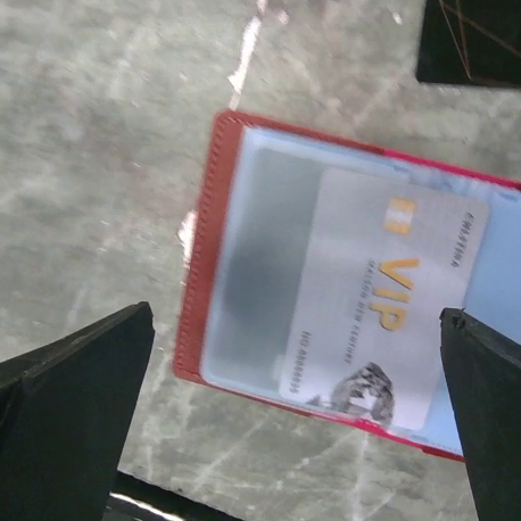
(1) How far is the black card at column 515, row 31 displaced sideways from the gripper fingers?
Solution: Right 68 mm.
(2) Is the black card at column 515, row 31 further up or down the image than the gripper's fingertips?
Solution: Up.
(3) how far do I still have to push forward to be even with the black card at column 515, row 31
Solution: 68 mm.
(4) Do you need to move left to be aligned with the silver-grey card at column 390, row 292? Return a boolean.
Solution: False
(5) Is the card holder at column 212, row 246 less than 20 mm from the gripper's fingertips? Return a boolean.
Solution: False
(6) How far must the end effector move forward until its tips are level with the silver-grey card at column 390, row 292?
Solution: 17 mm.
